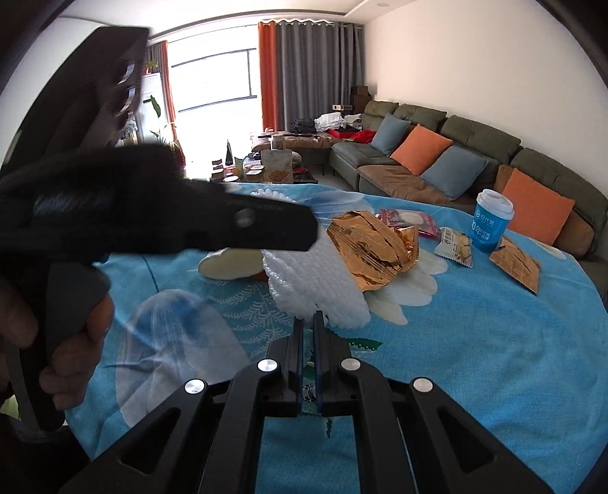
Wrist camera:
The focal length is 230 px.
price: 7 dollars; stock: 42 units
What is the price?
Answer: 7 dollars
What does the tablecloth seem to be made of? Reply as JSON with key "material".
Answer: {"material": "fabric"}
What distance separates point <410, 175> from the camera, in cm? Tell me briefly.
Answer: About 144.1 cm from the camera.
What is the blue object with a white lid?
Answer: A disposable drink cup
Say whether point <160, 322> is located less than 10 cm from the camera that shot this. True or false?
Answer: False.
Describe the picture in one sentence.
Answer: A gripper reaches over a table with a cloth on it, holding wrappers, packets and a cup, in a living room with a long sofa and a bright window.
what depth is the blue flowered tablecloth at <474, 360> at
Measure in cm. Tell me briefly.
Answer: Around 14.5 cm.
